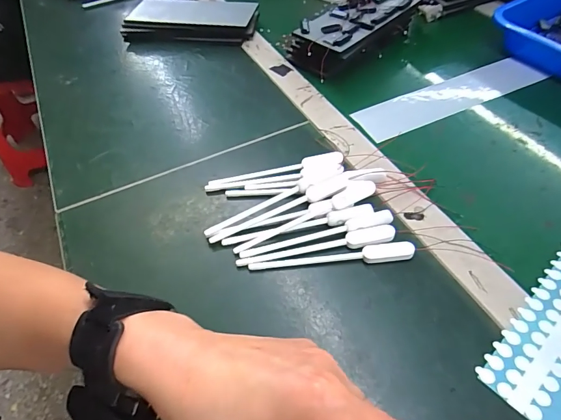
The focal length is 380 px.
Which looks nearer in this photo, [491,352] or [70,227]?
[491,352]

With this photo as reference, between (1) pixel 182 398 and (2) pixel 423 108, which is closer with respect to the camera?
(1) pixel 182 398

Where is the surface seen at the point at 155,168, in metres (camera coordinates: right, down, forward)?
(-0.139, -0.046, 0.421)

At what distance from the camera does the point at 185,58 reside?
56.7cm

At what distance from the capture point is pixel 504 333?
11.51 inches

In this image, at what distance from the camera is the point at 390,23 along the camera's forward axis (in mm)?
518

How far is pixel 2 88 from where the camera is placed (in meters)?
1.231

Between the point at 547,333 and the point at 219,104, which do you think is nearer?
the point at 547,333

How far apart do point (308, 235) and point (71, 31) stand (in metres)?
0.581

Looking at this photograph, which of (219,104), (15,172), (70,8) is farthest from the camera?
(15,172)

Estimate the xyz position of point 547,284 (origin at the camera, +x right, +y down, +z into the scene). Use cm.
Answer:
(22.4, 6.2, 31.7)

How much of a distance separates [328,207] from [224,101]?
0.231 m

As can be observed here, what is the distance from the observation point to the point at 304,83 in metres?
0.517

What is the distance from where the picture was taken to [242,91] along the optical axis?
20.17 inches

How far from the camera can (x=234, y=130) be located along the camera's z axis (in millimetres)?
461

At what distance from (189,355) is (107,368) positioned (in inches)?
1.80

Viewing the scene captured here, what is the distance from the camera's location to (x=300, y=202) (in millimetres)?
368

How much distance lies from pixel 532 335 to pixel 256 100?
38.9cm

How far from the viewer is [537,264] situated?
33.1 cm

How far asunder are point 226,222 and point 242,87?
0.780ft

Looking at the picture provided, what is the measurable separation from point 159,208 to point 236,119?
0.153m

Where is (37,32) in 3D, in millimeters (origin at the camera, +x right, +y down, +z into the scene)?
(-405, -297, 632)

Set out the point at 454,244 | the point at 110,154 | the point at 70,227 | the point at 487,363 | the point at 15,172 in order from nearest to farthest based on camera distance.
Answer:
the point at 487,363, the point at 454,244, the point at 70,227, the point at 110,154, the point at 15,172
